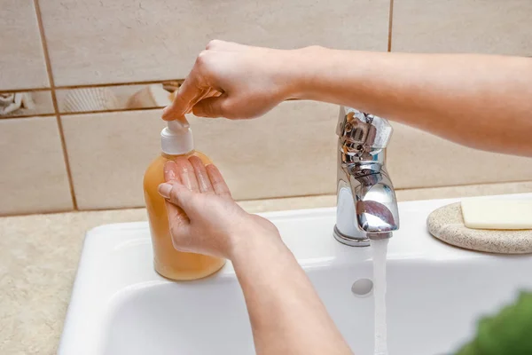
Prompt: what's the real distance the amber liquid soap @ column 160, row 216 to the white pump cap @ column 176, row 138
Response: It comes to 87 mm.

Prompt: Check whether the faucet spout @ column 363, row 180 lies at a greater depth than the point at column 276, row 298.
Response: Yes

Prompt: Give me the depth of the amber liquid soap @ column 160, row 216.
Response: It's about 908 mm away.

Prompt: Along the viewing direction, how far away is the white pump cap @ column 176, row 138?
Response: It's about 891 mm away.

Prompt: Is the point at column 39, row 132 less than 600 mm from the camera?
Response: No

Prompt: Compute the depth of the point at column 345, row 31 in camera coordinates.
Response: It's 1021 mm away.

